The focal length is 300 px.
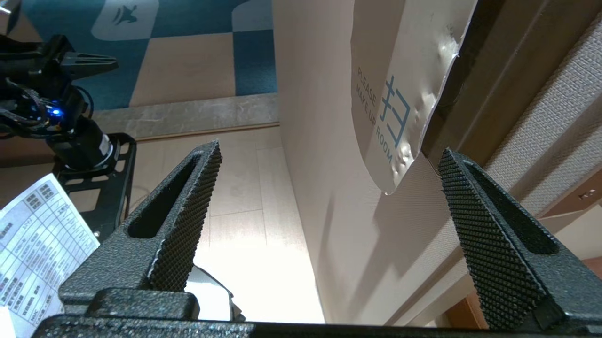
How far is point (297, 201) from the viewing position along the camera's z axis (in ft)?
3.69

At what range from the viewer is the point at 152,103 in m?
1.49

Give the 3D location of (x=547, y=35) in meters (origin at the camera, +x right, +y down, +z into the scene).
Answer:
(0.083, -0.045, 0.101)

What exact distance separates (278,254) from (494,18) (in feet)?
3.19

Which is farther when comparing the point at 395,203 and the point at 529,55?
the point at 395,203

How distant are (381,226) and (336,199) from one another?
0.624 feet

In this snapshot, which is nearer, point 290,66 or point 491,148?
point 491,148

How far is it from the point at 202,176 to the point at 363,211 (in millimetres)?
298

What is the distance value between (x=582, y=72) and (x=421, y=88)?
0.166 feet

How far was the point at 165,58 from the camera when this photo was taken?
5.710 ft

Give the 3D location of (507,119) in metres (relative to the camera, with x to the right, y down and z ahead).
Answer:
(0.089, -0.022, 0.131)

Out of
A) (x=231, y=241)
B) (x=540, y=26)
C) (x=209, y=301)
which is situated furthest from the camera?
(x=231, y=241)

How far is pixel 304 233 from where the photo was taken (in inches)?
40.08

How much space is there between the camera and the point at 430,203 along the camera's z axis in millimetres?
219

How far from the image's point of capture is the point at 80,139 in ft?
1.77

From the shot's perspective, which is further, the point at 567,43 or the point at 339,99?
the point at 339,99

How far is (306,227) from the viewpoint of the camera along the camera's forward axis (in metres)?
0.96

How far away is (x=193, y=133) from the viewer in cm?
136.8

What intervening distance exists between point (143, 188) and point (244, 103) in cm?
59.3

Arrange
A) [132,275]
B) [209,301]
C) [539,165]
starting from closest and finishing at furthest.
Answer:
[132,275] → [539,165] → [209,301]

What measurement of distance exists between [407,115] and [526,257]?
6.6cm

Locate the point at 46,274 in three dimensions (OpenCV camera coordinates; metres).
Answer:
(-0.295, 0.121, 0.351)

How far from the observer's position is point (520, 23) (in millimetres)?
105
